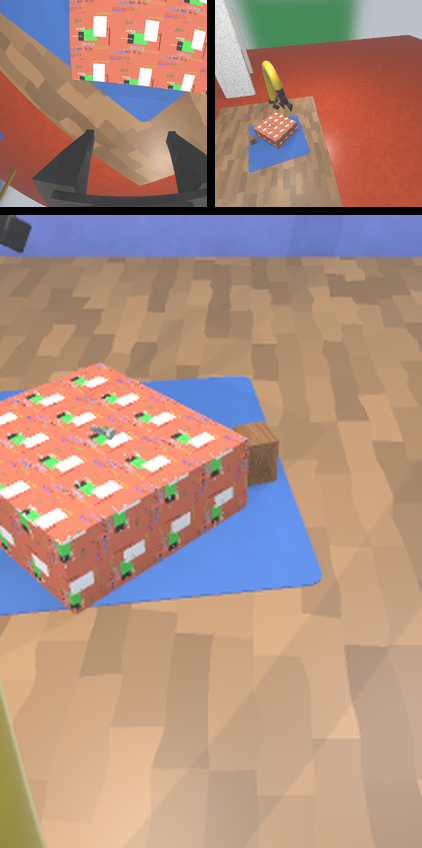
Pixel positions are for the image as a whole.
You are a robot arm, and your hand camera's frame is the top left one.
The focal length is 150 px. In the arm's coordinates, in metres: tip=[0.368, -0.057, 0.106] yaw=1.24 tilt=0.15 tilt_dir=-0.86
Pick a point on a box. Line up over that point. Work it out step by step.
Box: pixel (164, 42)
Spot straight below the gripper: (132, 68)
Offset right in the picture ≈ 0.029 m
Offset up in the picture ≈ 0.063 m
Picture right, in the arm's axes = (cos(yaw), sin(yaw)) = (cos(1.24), sin(1.24)) = (0.325, 0.946)
Picture up, in the arm's axes = (-sin(yaw), cos(yaw)) = (-0.946, 0.325)
Move = offset right * picture right + offset up * picture up = 0.029 * (0.325, 0.946) + 0.063 * (-0.946, 0.325) = (-0.050, 0.048) m
Goal = tip + move = (0.368, -0.057) + (-0.050, 0.048) = (0.318, -0.009) m
Length of the move = sqrt((-0.050)^2 + 0.048^2) = 0.069 m
Lined up before the move (within 0.02 m)? 0.069 >= 0.02, so no
